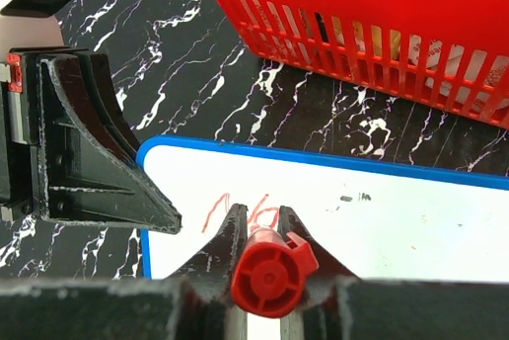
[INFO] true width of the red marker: 1.4cm.
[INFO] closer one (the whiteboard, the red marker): The red marker.
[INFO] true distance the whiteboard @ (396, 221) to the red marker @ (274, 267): 14.2cm.
